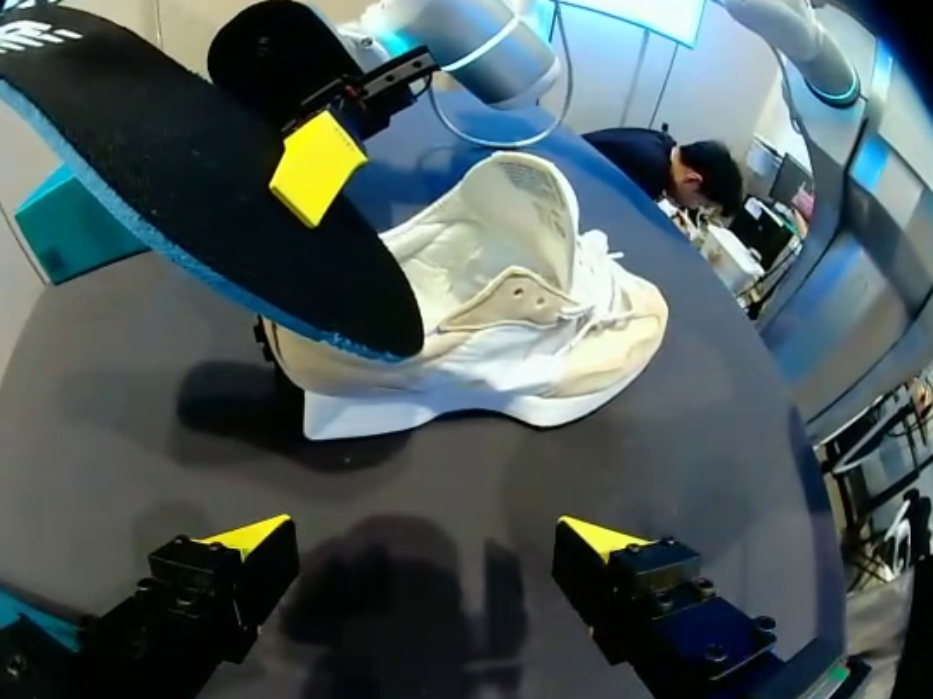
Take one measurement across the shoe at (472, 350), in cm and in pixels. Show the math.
True span ≈ 14.7 cm
Opposite edges: (386, 233), (525, 422)
Span in the image = √((525 − 386)² + (422 − 233)²) = 235 px
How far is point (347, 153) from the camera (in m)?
0.110
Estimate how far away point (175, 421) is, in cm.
22.2
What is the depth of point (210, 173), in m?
0.068
